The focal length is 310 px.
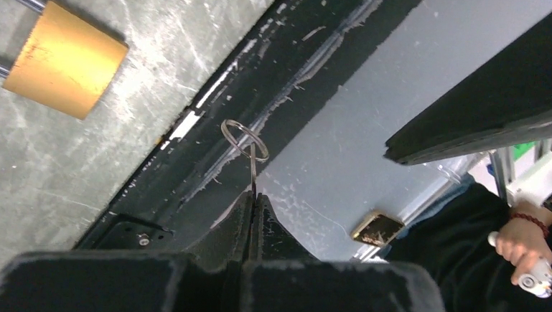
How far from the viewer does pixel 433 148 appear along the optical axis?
9.0 cm

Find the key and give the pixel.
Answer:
(254, 170)

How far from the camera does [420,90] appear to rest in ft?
1.339

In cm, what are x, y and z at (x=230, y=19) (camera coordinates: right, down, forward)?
(-3.6, -10.8, 24.7)

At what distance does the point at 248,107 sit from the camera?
306 mm

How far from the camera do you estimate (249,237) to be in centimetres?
9.3

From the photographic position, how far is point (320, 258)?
0.583 metres

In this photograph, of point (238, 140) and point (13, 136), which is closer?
point (13, 136)

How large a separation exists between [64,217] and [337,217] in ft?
1.259

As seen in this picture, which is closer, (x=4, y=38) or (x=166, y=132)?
(x=4, y=38)

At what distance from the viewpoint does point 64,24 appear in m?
0.187

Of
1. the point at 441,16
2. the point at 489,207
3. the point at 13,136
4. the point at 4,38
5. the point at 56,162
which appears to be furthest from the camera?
the point at 489,207

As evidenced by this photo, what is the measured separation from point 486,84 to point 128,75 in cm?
23.1

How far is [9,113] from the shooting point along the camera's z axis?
0.216 metres

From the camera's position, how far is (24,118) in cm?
22.1

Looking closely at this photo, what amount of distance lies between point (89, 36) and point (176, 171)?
14.9 centimetres

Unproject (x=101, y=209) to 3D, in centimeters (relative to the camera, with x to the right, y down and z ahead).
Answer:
(-17.3, 5.3, 30.1)

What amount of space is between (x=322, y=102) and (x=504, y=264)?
2.502 feet
